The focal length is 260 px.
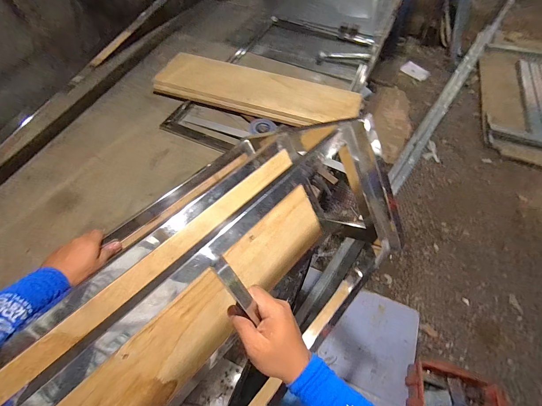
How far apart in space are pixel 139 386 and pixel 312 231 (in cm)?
45.4

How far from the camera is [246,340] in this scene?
351 millimetres

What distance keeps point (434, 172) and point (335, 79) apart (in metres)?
1.22

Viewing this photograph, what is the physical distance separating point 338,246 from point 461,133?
63.72 inches

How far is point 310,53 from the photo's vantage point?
1.42m

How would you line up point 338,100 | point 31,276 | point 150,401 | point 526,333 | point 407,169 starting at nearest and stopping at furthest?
1. point 31,276
2. point 150,401
3. point 338,100
4. point 526,333
5. point 407,169

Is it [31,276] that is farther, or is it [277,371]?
[31,276]

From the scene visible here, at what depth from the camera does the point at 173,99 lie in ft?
3.78

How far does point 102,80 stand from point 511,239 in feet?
8.20

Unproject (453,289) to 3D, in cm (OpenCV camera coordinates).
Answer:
(107.8, 51.3, 154.4)

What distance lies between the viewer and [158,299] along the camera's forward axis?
0.937 feet

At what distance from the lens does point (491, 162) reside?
2.09 meters

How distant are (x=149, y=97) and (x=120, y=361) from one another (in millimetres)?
1072

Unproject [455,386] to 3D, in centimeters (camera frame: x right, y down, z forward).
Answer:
(84.3, 84.0, 119.6)

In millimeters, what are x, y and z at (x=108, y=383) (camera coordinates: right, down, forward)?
(-251, 280, 405)

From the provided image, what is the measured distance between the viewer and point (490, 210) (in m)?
1.85

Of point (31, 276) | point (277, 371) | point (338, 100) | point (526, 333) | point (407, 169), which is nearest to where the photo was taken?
point (277, 371)

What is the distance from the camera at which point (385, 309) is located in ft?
4.82

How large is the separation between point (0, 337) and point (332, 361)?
134.7 centimetres

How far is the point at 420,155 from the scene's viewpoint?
2.08 meters

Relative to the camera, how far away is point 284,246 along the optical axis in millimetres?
605

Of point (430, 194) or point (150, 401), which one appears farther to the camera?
point (430, 194)

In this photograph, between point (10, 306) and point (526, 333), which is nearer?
point (10, 306)
